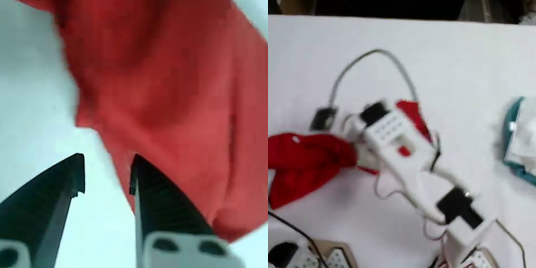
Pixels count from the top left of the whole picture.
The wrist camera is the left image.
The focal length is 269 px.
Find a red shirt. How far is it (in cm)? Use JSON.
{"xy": [159, 70], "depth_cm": 15.0}
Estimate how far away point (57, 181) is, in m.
0.11
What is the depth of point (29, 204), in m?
0.10
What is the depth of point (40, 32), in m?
0.14
